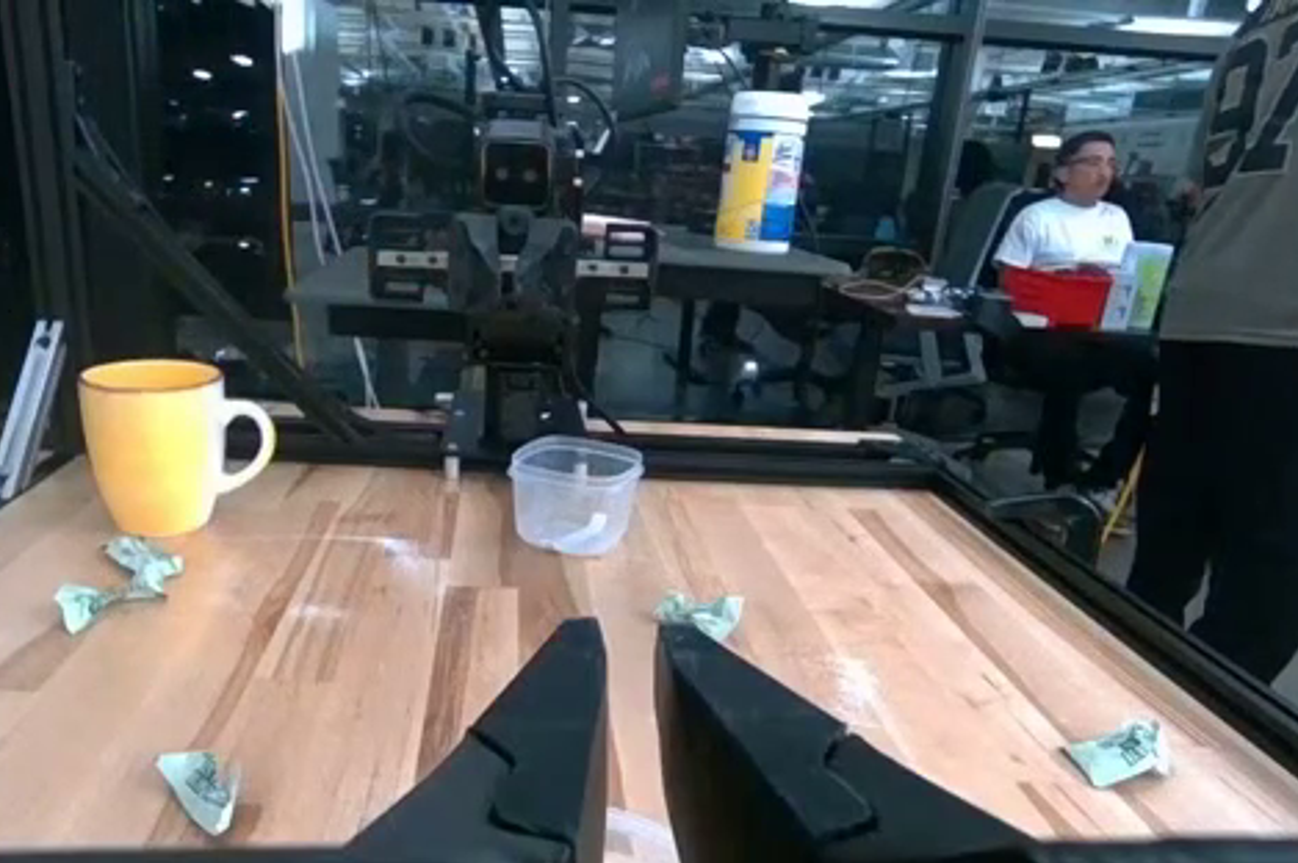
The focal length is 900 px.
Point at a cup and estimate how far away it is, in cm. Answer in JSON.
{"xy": [156, 405], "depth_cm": 54.5}
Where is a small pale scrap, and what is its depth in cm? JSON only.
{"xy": [203, 784], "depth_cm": 36.4}
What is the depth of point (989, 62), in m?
3.38
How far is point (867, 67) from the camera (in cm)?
332.3
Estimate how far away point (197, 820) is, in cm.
34.7
